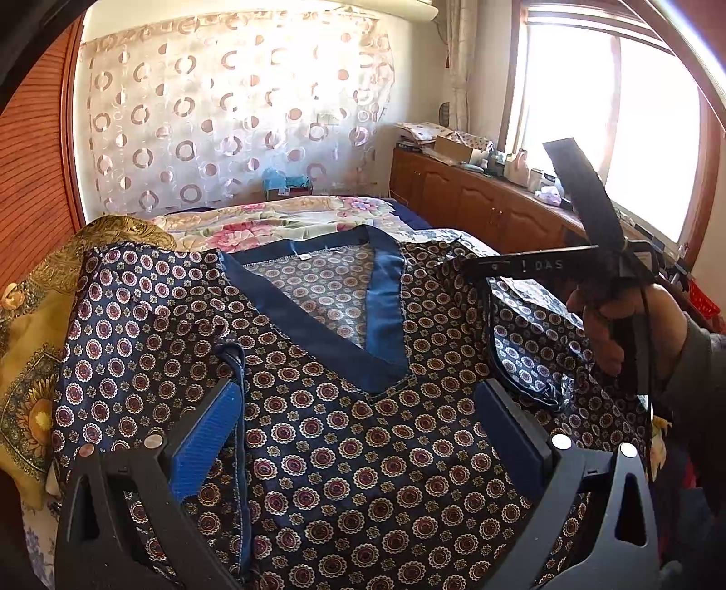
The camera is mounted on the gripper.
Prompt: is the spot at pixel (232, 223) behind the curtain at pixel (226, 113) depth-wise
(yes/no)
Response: no

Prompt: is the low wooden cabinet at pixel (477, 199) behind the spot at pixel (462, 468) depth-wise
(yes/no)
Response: yes

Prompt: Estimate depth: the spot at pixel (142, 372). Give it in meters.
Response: about 0.167 meters

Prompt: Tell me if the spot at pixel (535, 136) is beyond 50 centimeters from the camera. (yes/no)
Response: yes

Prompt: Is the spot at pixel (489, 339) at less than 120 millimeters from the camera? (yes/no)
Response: no

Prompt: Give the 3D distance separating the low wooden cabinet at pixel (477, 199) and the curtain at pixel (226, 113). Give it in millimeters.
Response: about 1604 millimeters

